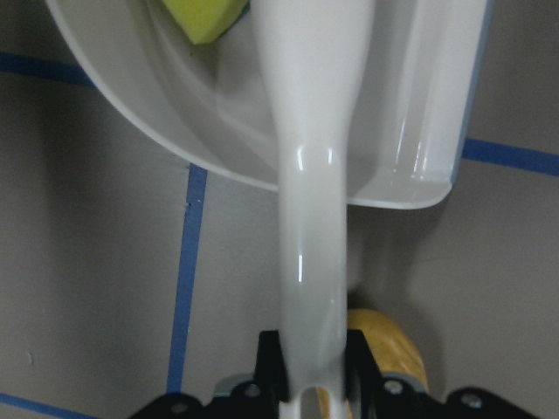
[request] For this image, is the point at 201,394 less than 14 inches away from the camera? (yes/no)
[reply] Yes
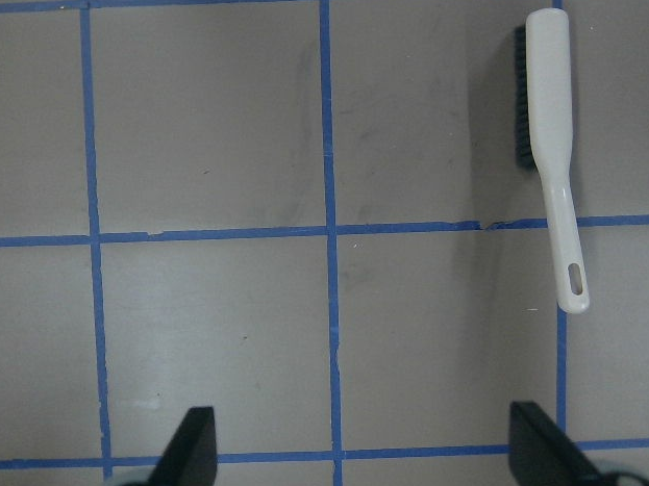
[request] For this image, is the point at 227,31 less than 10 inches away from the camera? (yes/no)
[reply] No
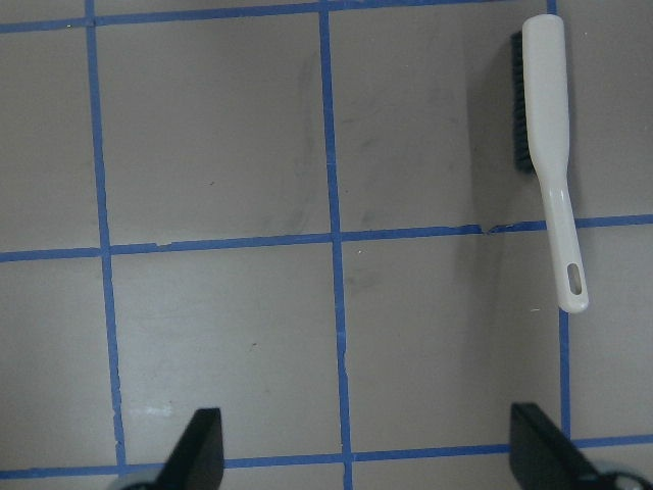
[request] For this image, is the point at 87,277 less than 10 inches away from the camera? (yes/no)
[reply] No
